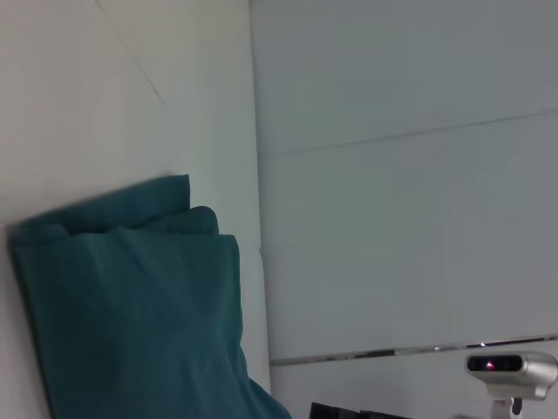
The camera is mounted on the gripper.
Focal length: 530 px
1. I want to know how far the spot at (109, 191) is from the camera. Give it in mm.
373 millimetres.
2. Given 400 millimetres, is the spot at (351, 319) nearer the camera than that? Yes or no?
No.
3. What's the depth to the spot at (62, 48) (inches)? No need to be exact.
13 inches.
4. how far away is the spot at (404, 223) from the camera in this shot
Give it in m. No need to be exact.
0.89 metres.
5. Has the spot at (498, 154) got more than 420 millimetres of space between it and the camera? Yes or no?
Yes.
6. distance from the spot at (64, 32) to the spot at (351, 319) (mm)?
650 millimetres.
